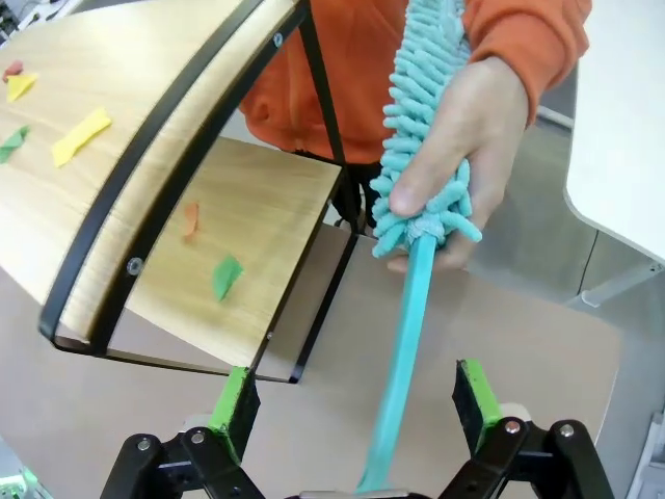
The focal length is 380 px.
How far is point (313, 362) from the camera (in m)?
0.441
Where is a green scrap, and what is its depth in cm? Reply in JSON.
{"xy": [224, 274], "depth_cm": 31.5}
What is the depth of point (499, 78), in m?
0.184
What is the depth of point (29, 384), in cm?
48.4
